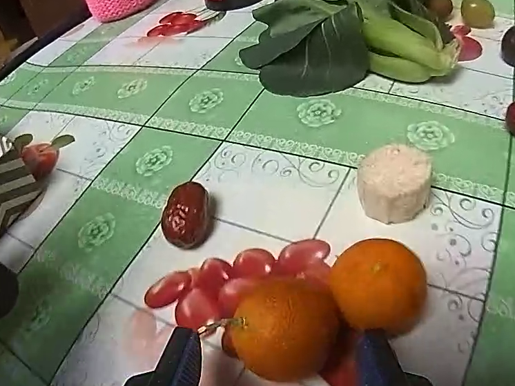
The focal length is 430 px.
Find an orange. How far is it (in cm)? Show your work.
Pixel: (377, 282)
Edges: (329, 285), (426, 285)
Size in pixels = 426 − 329 = 97 px
Actual size ≈ 2.9 cm
Distance from the camera = focal length × actual size ÷ size in pixels = 430 × 2.9 ÷ 97 = 12.9 cm
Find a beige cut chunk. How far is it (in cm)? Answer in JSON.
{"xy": [397, 172], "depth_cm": 15.0}
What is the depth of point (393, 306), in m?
0.12
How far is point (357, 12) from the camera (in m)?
0.20
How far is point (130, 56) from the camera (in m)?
0.30
